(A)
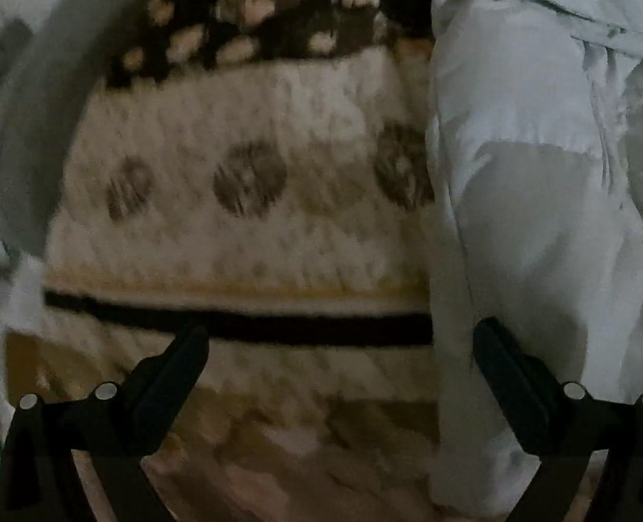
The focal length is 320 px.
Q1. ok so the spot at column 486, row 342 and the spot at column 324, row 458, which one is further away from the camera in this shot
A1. spot at column 324, row 458

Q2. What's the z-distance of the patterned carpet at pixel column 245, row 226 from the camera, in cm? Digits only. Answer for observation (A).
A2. 17.2

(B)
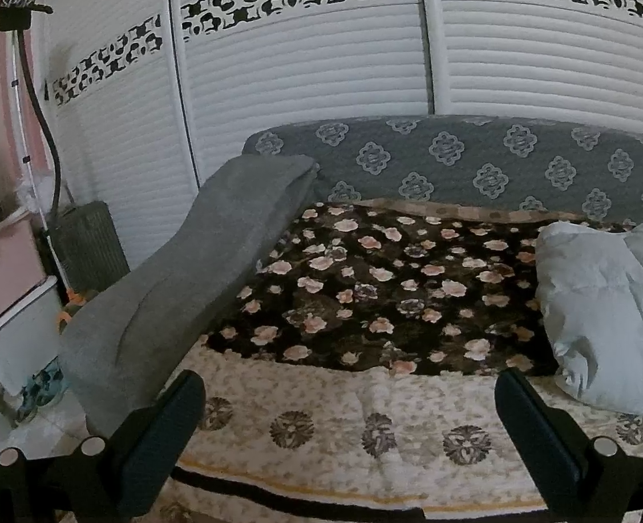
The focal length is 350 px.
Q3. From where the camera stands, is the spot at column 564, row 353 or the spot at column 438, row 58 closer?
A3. spot at column 564, row 353

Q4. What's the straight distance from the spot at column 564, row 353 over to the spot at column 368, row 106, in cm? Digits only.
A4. 95.3

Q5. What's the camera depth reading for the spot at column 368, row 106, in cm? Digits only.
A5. 102.4

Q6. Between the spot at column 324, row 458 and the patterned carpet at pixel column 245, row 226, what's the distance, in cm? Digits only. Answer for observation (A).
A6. 13.3

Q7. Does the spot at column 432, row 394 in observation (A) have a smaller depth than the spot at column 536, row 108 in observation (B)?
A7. yes

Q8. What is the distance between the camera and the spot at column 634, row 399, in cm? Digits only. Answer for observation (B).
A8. 22.0

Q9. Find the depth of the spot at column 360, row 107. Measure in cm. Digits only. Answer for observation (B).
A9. 103.2

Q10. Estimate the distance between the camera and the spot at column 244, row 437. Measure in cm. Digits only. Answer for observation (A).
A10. 15.7

